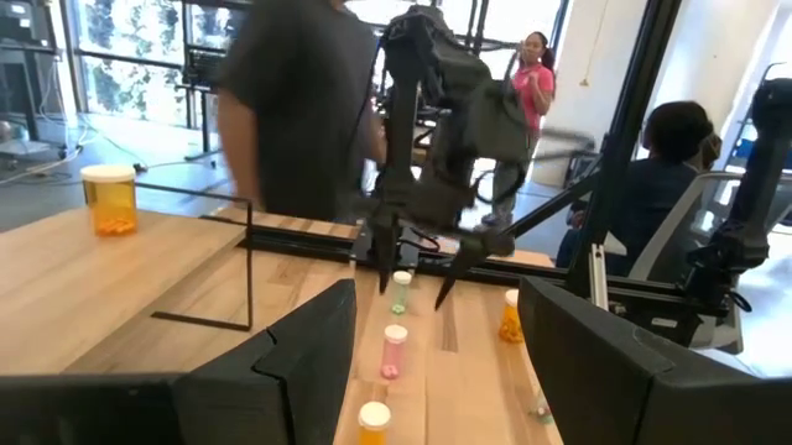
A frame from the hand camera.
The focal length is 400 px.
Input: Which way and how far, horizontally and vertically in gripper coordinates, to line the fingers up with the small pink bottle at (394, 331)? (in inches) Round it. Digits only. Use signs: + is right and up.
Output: [-1, -9]
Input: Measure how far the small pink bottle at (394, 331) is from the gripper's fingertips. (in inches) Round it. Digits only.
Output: 15
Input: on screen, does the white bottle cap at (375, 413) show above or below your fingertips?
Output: Below.
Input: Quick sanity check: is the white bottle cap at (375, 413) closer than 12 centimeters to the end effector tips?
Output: No.
